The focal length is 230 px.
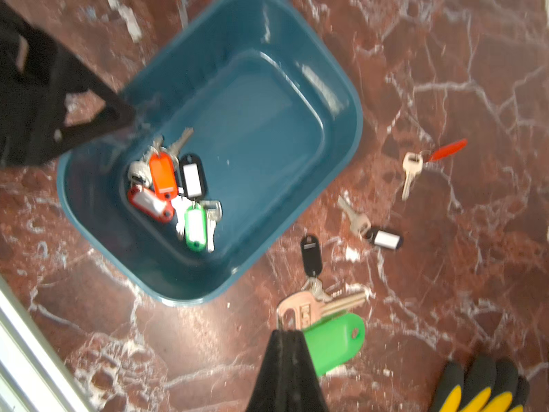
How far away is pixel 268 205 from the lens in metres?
0.264

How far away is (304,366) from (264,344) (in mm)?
234

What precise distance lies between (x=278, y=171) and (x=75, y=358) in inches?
11.52

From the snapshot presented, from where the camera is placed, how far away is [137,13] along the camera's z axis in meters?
0.244

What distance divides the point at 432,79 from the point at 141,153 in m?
0.346

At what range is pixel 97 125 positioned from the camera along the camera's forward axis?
0.168 m

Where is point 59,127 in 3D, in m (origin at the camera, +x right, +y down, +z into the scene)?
(-0.129, -0.044, 0.145)

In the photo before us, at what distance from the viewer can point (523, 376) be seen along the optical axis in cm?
31.5

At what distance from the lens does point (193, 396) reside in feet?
0.903

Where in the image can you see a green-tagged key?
(331, 338)

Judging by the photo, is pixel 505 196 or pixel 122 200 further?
pixel 505 196

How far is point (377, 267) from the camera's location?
0.935ft

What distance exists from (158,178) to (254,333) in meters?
0.197

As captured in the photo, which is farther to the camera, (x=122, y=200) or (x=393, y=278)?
(x=393, y=278)

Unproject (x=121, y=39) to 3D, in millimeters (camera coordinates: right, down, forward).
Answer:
(-155, -158, 244)

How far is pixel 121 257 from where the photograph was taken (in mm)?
202

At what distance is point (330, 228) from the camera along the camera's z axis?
27.6 centimetres

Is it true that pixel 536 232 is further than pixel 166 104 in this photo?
Yes
